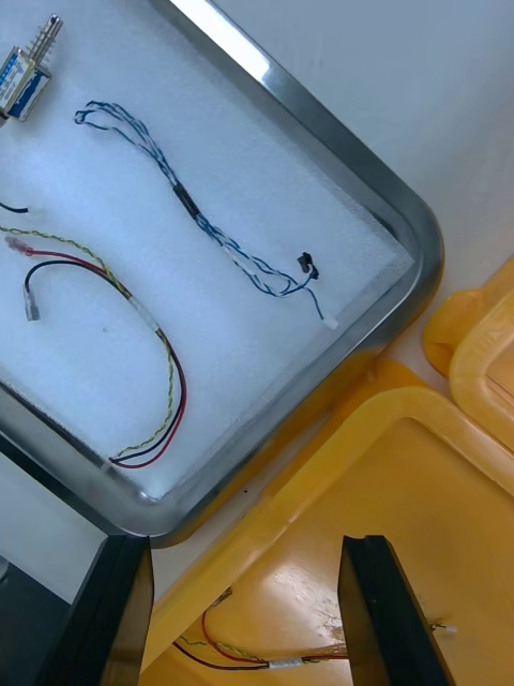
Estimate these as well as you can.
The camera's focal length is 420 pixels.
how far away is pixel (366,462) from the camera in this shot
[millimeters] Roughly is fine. 260
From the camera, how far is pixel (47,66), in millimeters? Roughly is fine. 219
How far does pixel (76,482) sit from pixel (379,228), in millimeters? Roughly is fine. 231
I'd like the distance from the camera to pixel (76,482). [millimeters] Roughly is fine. 259
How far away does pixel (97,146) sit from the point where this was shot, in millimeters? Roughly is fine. 227
